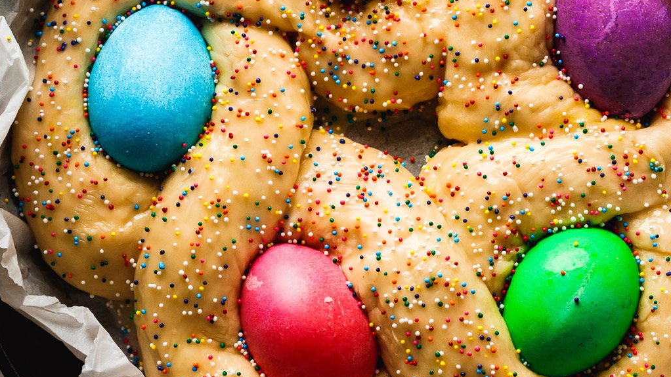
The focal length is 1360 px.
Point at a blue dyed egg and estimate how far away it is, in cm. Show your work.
Position in the image: (150, 90)
Endpoints: (137, 170), (165, 6)
Apparent size = sqrt((165 - 137)^2 + (170 - 6)^2) = 166 px
True size: about 5.6 cm
Distance from the camera = focal length * true size / apparent size = 1360 * 5.6 / 166 = 45.9 cm
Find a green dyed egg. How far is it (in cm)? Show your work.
Position in the image: (572, 301)
Endpoints: (533, 369), (611, 233)
Apparent size = sqrt((611 - 533)^2 + (369 - 233)^2) = 157 px
True size: about 5.2 cm
Distance from the camera = focal length * true size / apparent size = 1360 * 5.2 / 157 = 45.0 cm
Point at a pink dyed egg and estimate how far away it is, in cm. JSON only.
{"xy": [306, 326], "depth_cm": 44.7}
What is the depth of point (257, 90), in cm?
46.6
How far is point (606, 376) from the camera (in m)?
0.46
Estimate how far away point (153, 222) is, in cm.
46.4
